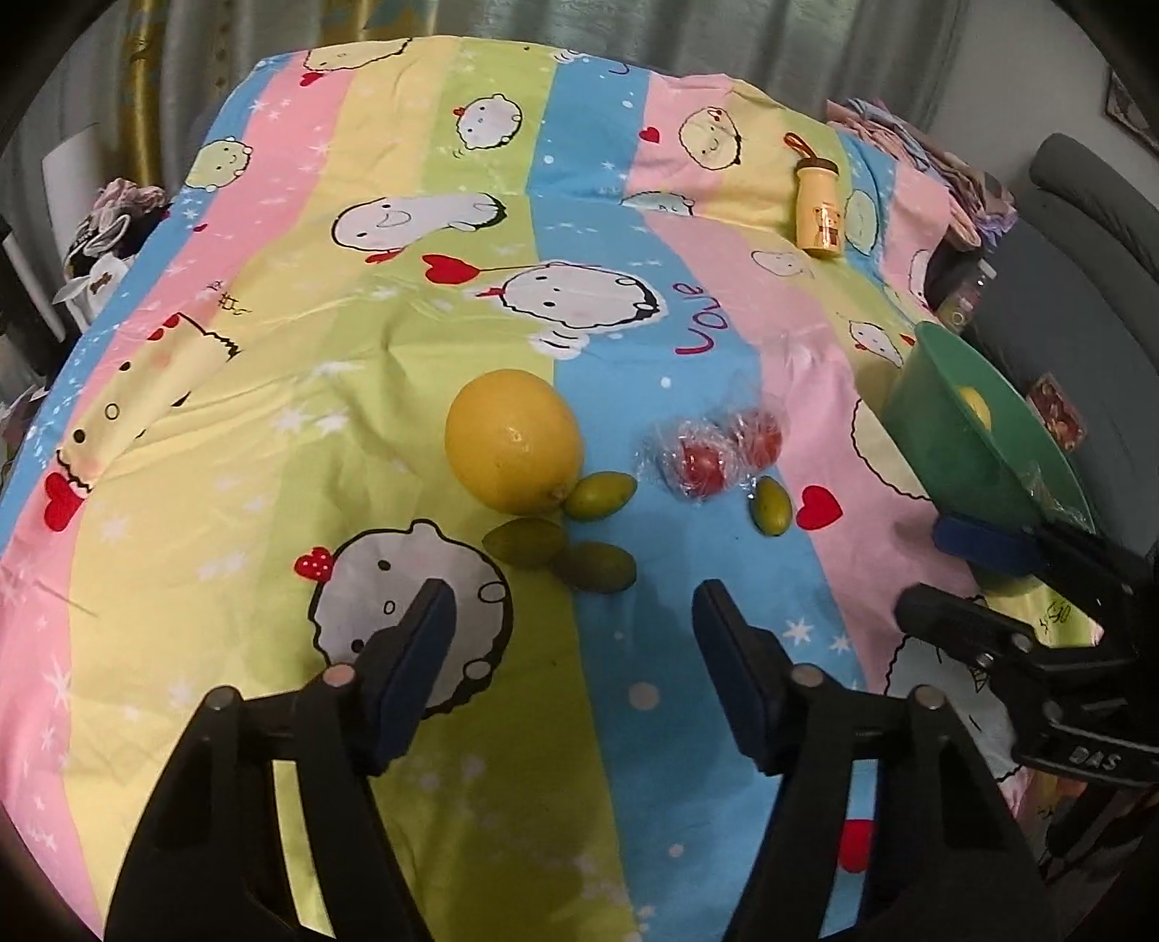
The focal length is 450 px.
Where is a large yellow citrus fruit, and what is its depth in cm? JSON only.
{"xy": [513, 443], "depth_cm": 15.5}
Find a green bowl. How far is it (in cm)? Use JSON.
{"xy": [947, 436], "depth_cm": 17.5}
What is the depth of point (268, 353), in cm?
18.4
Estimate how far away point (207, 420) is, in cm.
15.3
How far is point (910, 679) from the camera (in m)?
0.146
